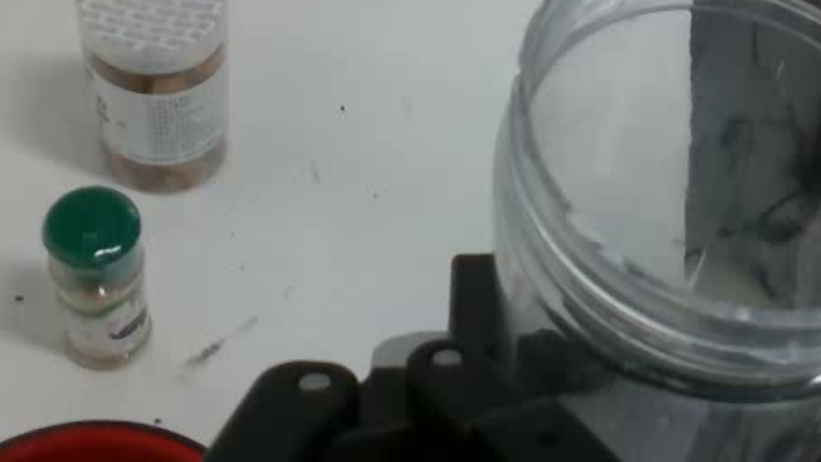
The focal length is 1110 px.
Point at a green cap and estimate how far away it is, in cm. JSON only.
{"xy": [94, 224], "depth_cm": 44.5}
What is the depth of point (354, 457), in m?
0.135
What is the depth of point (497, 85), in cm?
64.4
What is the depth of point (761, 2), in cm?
18.4
